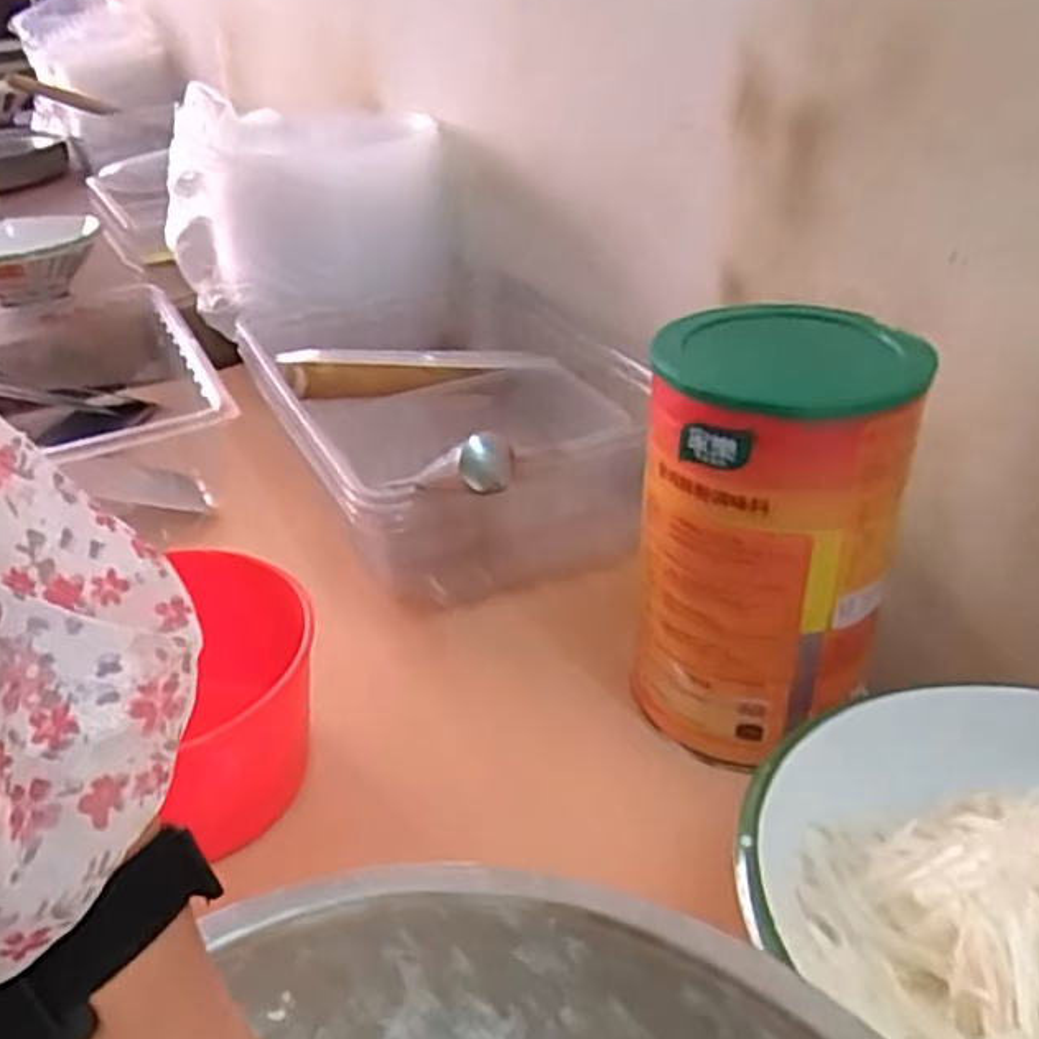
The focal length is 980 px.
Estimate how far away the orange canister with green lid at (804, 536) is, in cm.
52.3
